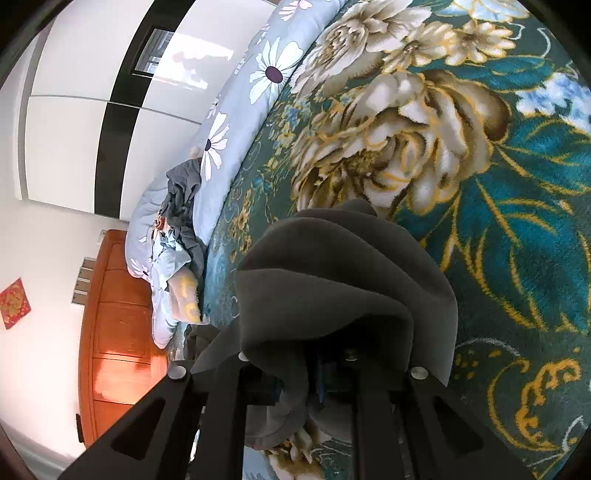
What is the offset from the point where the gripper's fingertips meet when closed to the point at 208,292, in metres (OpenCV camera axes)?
(-0.210, 0.057, 0.392)

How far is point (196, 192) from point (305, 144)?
418mm

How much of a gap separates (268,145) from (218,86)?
1.367 meters

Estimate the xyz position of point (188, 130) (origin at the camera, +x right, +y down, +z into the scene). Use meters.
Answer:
(-0.788, -0.917, 1.365)

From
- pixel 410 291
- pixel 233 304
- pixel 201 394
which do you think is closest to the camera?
pixel 201 394

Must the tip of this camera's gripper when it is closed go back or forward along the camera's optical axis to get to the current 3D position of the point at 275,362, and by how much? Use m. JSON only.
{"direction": "back", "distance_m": 0.055}

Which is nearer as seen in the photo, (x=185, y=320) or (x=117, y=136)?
(x=185, y=320)

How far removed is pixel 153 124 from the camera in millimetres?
1215

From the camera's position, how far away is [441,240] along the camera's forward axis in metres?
0.114

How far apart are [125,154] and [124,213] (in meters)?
0.604

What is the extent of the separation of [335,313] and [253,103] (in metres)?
0.450

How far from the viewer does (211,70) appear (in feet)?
3.545

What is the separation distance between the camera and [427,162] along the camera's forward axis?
0.127m

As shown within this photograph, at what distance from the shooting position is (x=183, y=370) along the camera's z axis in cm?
6.6

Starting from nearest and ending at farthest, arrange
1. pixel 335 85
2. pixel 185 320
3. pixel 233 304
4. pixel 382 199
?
pixel 382 199
pixel 335 85
pixel 233 304
pixel 185 320

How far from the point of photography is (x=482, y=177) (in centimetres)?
9.3

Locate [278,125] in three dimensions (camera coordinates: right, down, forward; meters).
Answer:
(-0.028, -0.221, 0.346)

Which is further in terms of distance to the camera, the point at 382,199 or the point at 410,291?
the point at 382,199

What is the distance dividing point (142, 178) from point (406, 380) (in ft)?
6.702

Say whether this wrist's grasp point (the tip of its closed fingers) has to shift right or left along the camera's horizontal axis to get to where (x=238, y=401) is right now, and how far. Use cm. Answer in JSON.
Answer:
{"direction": "left", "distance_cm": 1.8}

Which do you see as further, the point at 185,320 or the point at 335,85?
the point at 185,320

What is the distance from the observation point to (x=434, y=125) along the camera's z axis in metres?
0.121

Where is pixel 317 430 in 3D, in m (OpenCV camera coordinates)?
(0.021, 0.164, 0.164)

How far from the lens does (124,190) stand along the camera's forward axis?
1.495m

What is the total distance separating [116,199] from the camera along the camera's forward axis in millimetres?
1526

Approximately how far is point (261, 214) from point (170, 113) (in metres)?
1.546

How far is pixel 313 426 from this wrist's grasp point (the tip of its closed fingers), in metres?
0.133
